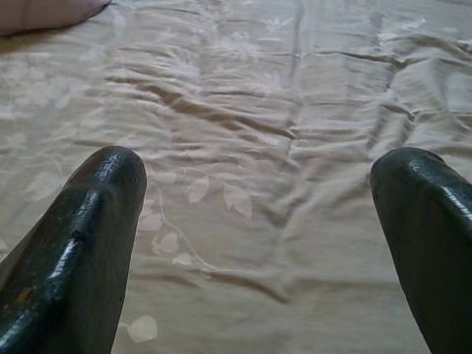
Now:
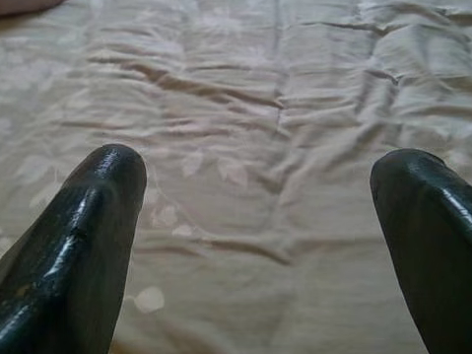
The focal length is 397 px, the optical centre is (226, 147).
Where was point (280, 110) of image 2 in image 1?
[291, 141]
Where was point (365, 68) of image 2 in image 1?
[380, 101]
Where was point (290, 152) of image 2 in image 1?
[297, 184]
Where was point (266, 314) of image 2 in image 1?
[259, 353]
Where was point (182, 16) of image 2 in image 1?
[201, 39]
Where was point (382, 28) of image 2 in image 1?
[401, 60]
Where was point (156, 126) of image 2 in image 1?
[166, 150]
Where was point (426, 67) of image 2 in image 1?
[443, 104]
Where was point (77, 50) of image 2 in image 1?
[96, 68]
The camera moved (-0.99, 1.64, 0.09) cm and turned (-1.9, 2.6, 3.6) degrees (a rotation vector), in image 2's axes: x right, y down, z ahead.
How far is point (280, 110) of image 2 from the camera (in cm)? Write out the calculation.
Match in image 1: (291, 141)
Lens distortion: small
Corrected for the turn = (291, 141) rotated by (1.9, -2.6, -3.6) degrees = (272, 124)
Shift in y = 124 - 110 = 14 px
Pixels from centre = 124 - 147 = -23 px
Depth = (focal length · move down - pixels from centre · move ahead) / shift = (397 · 1.64 - (-23) · 0.09) / 14 = (651.08 - (-2.07)) / 14 = 653.15 / 14 = 46.7 cm
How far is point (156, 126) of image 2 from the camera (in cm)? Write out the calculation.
Match in image 1: (166, 150)
Lens distortion: small
Corrected for the turn = (166, 150) rotated by (1.9, -2.6, -3.6) degrees = (147, 141)
Shift in y = 141 - 126 = 15 px
Pixels from centre = 141 - 147 = -6 px
Depth = (focal length · move down - pixels from centre · move ahead) / shift = (397 · 1.64 - (-6) · 0.09) / 15 = (651.08 - (-0.54)) / 15 = 651.62 / 15 = 43.4 cm
